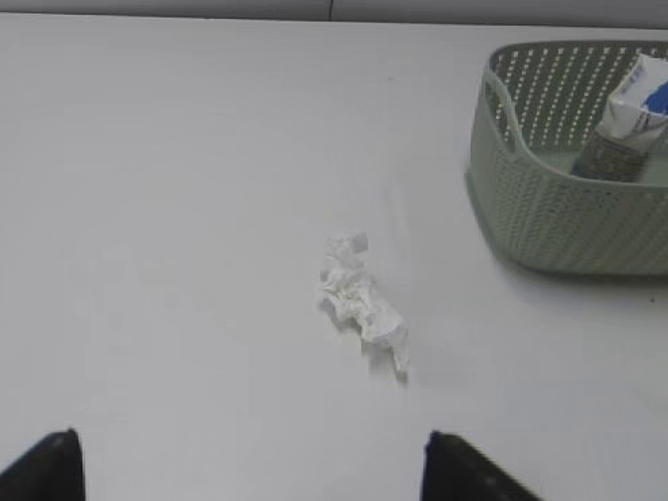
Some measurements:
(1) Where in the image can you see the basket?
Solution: (561, 216)
